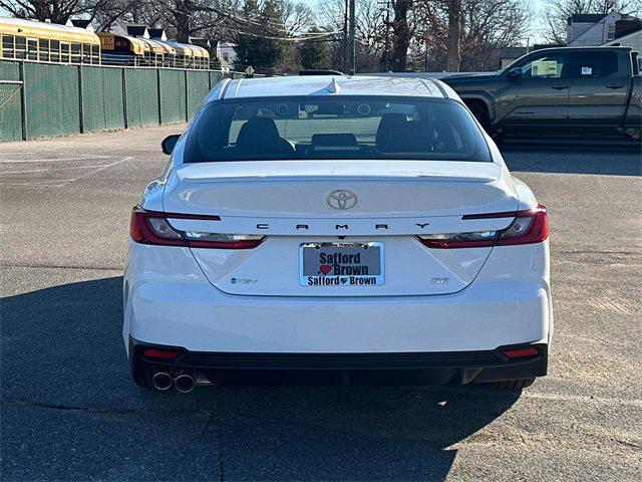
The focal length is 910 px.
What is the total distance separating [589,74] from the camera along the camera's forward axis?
18875 mm

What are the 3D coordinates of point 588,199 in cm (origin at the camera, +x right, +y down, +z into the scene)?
(367, -57, 1249)

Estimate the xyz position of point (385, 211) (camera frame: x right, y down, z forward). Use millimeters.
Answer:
(267, -122, 3752)

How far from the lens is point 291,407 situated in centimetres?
463

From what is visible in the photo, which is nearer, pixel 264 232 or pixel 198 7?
pixel 264 232

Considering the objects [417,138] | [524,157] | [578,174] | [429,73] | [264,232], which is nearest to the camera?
[264,232]

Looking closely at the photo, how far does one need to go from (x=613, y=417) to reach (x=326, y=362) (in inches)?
64.4

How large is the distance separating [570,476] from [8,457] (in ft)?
7.92

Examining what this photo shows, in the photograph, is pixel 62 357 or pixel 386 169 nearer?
pixel 386 169

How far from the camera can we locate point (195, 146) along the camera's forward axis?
464cm

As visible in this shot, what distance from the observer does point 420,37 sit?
141 feet

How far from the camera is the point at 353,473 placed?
3.84 metres

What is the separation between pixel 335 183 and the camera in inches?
150

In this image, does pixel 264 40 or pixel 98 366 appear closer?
pixel 98 366

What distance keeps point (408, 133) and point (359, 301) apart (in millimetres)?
1406

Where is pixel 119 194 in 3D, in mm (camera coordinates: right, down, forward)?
(-2777, -644, 12570)

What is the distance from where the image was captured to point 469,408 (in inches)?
182

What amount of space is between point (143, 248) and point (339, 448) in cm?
125

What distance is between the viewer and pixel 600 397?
4.78 metres

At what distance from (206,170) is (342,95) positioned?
127cm

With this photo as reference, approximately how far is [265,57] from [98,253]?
73068 millimetres

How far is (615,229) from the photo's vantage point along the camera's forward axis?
10.1 meters

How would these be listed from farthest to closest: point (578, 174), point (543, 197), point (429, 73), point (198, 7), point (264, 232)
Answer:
point (198, 7)
point (429, 73)
point (578, 174)
point (543, 197)
point (264, 232)
